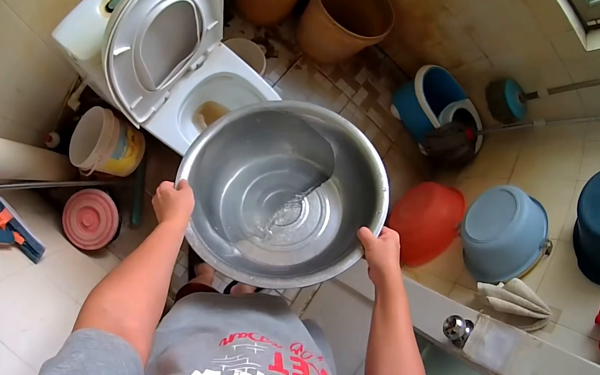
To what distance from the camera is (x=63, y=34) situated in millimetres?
498

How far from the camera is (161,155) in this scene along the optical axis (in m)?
1.248

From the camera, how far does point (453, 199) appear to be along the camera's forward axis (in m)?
1.220

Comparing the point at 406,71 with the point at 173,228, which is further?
the point at 406,71

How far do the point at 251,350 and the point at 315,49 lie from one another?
121.7cm

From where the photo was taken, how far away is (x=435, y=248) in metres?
1.178

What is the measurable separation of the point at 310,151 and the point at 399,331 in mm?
446

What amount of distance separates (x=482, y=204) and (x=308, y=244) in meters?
0.635

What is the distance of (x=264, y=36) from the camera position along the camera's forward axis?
1.359 m

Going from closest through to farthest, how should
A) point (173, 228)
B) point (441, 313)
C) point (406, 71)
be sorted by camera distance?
point (173, 228) → point (441, 313) → point (406, 71)

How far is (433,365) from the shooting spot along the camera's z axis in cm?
59.4

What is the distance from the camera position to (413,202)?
1.277 metres

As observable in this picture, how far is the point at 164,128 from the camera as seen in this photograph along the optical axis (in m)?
0.880

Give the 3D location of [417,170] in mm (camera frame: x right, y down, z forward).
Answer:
(627, -105, 1649)

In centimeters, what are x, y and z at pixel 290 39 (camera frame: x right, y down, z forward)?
(-2.4, -70.3, 141.2)

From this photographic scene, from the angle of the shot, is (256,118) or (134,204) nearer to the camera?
(256,118)

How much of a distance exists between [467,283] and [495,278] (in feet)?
0.403

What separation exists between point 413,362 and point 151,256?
409mm

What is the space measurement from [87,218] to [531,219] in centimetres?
142.0

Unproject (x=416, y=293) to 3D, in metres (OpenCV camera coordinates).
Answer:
(0.308, 0.261, 0.765)

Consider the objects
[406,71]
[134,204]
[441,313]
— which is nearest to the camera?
[441,313]

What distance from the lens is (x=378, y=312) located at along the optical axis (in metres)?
0.481

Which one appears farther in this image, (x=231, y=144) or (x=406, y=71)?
(x=406, y=71)
